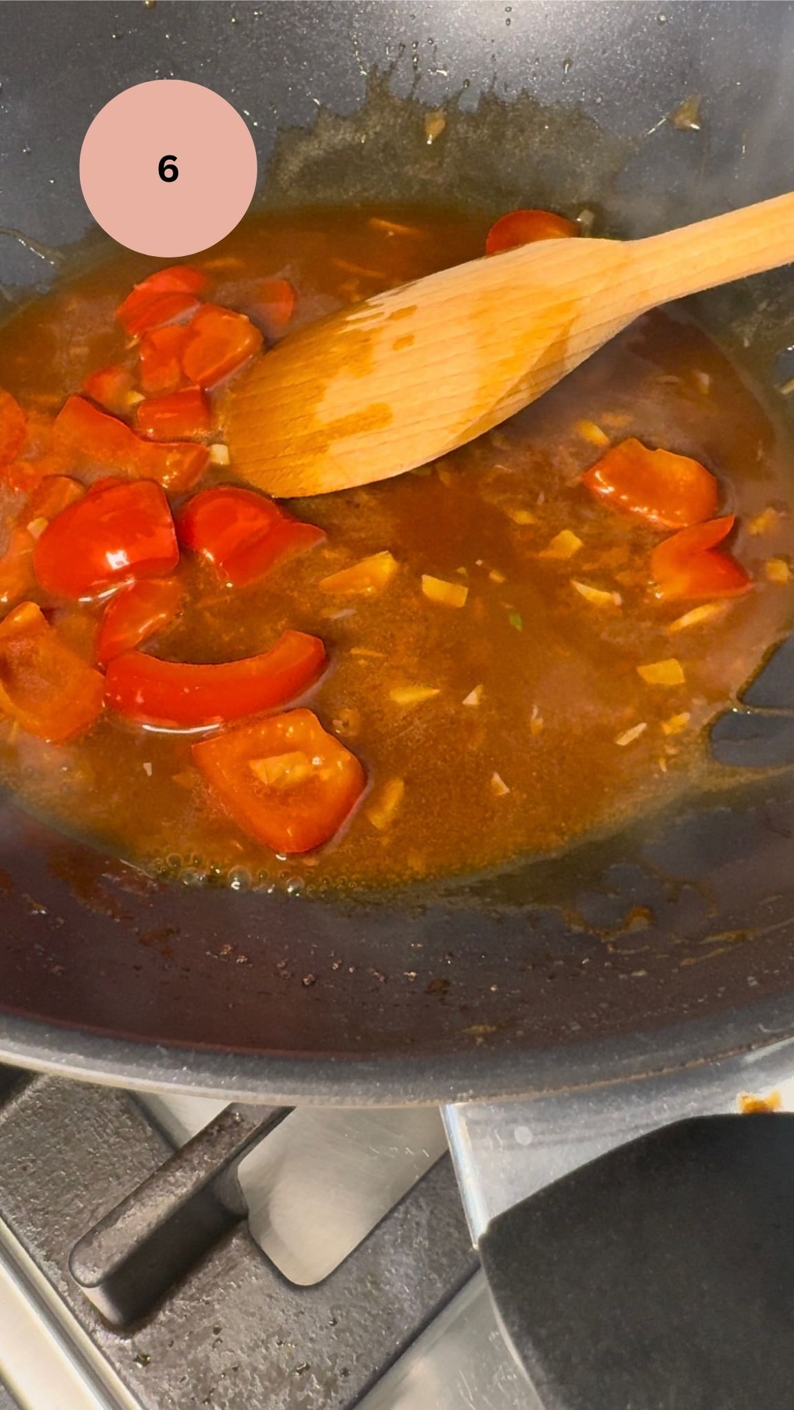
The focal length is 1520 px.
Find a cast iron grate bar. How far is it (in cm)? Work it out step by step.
Position in the image: (171, 1217)
Edge pixels: (95, 1305), (272, 1107)
Size in the image = sqrt((272 - 95)**2 + (1305 - 1107)**2) = 266 px
True size ~ 6.1 cm
Distance from the camera = focal length * true size / size in the image = 1520 * 6.1 / 266 = 34.9 cm
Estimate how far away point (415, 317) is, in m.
0.46
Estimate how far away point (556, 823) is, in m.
0.41
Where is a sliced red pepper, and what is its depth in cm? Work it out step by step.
Position in the image: (213, 686)
Edge pixels: (106, 699), (320, 668)
Size in the image = sqrt((320 - 106)**2 + (699 - 668)**2) = 216 px
True size ~ 6.0 cm
Distance from the camera = focal length * true size / size in the image = 1520 * 6.0 / 216 = 42.2 cm
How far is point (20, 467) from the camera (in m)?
0.47
